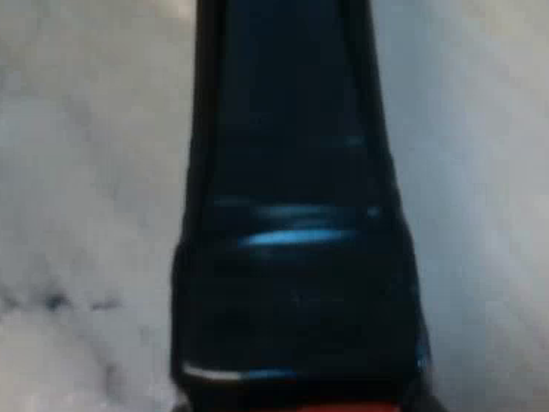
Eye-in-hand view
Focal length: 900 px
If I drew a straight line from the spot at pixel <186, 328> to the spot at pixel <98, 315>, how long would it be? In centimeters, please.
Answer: 6.1 cm.
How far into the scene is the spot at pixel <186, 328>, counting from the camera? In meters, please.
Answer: 0.089 m.
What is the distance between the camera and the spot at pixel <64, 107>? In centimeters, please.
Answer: 15.8 cm.
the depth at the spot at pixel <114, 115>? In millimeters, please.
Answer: 157 mm.
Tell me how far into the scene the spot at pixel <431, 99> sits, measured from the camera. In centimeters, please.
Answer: 16.0 cm.
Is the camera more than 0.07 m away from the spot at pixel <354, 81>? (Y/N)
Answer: Y.
